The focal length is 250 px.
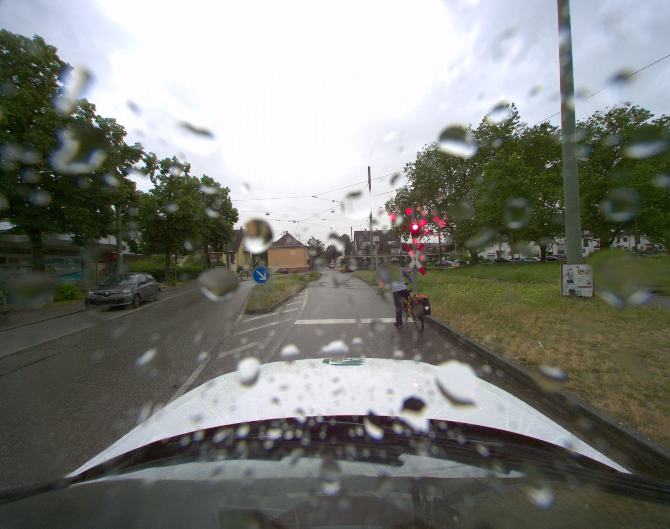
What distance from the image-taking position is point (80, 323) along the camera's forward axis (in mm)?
8207

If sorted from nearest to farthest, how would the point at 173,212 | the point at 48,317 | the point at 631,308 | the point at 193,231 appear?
the point at 631,308
the point at 48,317
the point at 173,212
the point at 193,231

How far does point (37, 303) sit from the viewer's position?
12.2 meters

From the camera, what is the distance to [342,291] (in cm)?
1375

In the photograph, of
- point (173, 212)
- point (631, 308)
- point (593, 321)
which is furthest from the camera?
point (173, 212)

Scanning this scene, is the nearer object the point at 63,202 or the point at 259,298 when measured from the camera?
the point at 259,298

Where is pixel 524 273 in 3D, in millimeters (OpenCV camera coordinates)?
(10727, 630, 14529)

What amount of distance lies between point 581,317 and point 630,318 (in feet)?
2.67

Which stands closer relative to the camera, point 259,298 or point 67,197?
point 259,298

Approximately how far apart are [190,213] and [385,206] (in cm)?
1852

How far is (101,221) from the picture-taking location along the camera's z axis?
1537 centimetres

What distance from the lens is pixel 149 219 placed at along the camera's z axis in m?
19.7

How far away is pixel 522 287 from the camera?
8079mm

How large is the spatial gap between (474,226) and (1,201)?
33.7 meters

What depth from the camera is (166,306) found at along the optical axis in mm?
11278

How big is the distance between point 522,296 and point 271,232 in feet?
26.3

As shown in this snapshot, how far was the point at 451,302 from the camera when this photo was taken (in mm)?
6778

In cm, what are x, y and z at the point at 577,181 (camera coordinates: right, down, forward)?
(648, -219, 684)

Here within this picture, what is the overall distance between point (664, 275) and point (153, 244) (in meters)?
31.9

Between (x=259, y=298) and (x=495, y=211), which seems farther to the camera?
(x=495, y=211)

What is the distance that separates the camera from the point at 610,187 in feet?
87.9

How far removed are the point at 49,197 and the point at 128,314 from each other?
28.3ft

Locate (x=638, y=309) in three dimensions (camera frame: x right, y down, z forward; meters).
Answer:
(6.55, 1.00, 5.50)
